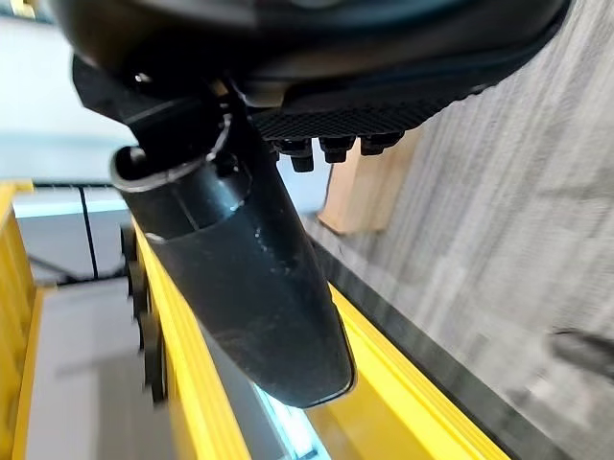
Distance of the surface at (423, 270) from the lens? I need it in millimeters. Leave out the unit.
795

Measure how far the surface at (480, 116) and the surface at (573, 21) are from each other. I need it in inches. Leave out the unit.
8.2

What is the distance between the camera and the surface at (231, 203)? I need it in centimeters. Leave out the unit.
5.9

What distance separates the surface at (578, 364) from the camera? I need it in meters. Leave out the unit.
0.529

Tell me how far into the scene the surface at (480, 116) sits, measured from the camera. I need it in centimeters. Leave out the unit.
65.9

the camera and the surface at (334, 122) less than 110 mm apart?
yep

